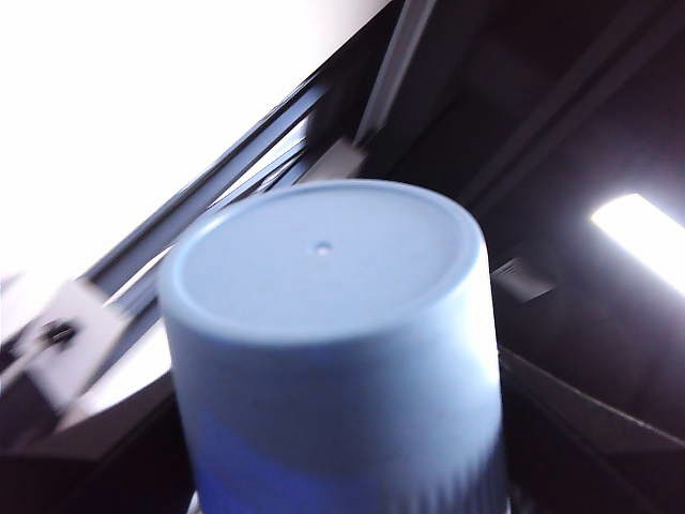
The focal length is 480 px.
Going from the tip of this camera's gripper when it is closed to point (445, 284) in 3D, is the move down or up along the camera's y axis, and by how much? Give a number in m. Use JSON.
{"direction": "up", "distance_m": 0.023}

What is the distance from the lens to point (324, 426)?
0.075 metres

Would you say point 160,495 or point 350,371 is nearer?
point 350,371

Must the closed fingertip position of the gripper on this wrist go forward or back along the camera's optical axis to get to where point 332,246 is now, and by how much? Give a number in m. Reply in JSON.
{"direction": "back", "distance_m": 0.045}

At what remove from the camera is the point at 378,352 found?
0.074 metres

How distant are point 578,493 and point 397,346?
0.043 m

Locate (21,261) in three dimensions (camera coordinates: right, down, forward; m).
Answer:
(-0.792, 0.010, 1.178)

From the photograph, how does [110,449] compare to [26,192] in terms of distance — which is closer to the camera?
[110,449]

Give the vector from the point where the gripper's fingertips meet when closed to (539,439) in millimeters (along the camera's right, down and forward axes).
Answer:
(37, 9, -37)

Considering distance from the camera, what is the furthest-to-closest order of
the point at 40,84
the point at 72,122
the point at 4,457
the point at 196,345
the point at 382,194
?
1. the point at 72,122
2. the point at 40,84
3. the point at 382,194
4. the point at 196,345
5. the point at 4,457

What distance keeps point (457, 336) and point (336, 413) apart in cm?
2.3

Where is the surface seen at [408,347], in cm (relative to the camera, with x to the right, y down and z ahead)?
(0.9, 1.4, 7.5)

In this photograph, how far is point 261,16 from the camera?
1.224m

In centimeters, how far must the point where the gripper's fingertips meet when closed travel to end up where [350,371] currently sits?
6.0

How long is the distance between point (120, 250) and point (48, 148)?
583mm

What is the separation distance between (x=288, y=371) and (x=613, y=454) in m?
0.052

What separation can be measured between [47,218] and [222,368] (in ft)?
4.243

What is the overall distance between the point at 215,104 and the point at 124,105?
27.5 centimetres

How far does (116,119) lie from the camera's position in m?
1.089

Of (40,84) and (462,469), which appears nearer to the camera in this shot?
(462,469)

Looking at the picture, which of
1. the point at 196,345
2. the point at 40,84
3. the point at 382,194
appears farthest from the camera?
the point at 40,84

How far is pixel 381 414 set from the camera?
0.076 meters

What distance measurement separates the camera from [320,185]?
0.102 metres

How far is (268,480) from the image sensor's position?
3.10 inches

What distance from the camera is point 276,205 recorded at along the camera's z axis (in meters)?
0.098

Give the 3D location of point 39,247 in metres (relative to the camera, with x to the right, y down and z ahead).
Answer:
(-0.768, -0.024, 1.205)

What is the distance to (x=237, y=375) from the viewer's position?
75 mm
